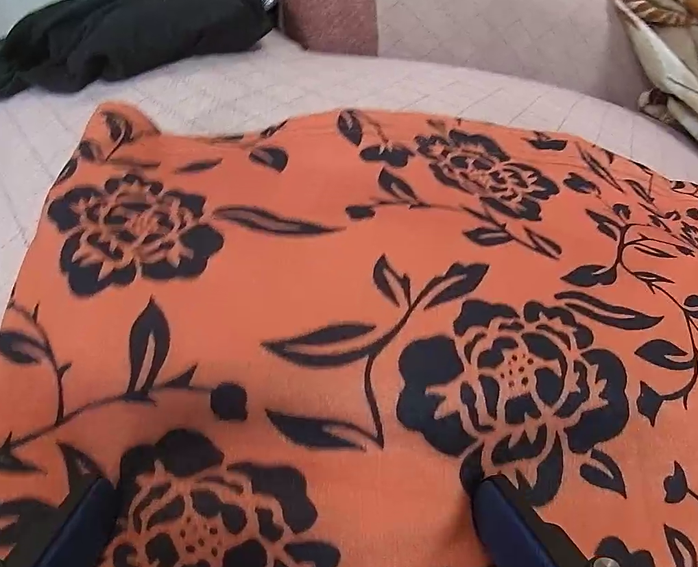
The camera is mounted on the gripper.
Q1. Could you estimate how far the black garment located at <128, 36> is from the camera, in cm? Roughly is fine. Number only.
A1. 28

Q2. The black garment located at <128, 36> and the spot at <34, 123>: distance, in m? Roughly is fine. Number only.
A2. 0.11

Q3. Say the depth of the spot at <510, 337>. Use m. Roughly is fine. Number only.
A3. 0.13

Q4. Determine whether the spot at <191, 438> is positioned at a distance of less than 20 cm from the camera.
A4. yes

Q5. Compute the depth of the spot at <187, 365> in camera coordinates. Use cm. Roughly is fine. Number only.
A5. 12

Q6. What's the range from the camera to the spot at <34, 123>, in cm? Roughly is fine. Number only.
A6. 26

